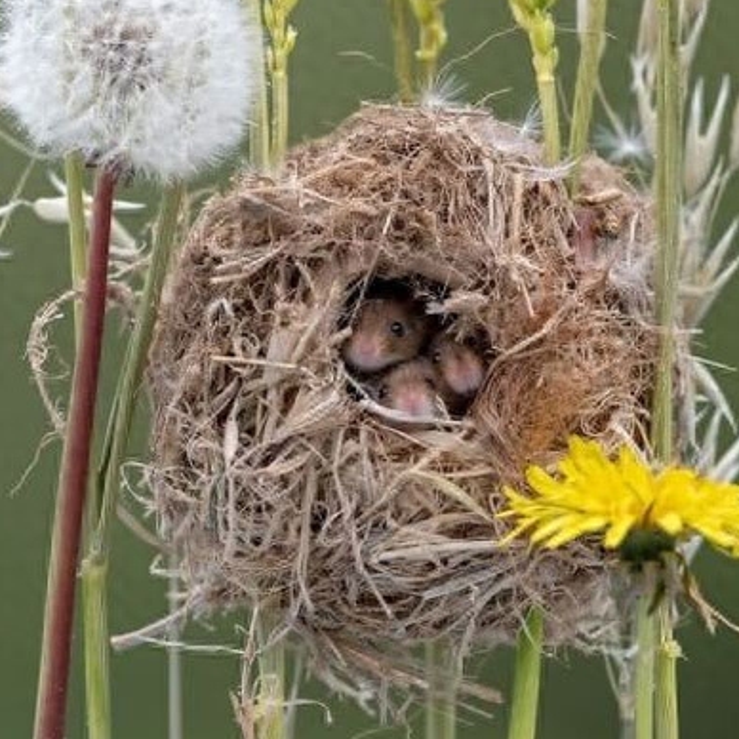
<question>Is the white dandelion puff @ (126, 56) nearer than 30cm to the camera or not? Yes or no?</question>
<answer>No.</answer>
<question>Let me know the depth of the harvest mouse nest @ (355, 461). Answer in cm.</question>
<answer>55.4</answer>
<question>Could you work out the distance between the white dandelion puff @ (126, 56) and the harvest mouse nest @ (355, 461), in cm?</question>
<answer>7.9</answer>
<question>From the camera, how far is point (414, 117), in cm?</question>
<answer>57.4</answer>
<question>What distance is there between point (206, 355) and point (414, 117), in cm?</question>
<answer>5.7</answer>
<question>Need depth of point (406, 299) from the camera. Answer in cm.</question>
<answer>57.3</answer>
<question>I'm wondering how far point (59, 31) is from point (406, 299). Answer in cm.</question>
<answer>7.9</answer>
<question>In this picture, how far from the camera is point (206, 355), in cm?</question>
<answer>56.3</answer>
